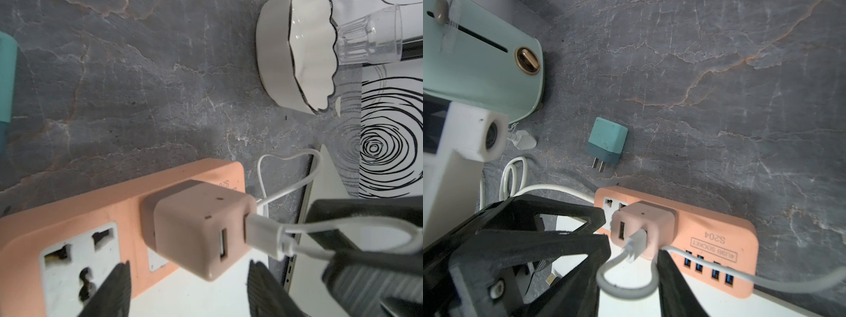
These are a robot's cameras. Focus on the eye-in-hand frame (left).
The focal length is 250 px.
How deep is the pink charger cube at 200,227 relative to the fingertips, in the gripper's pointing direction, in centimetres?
That'd be 0.9 cm.

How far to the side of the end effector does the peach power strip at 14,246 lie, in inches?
It's 2.5 in to the left.

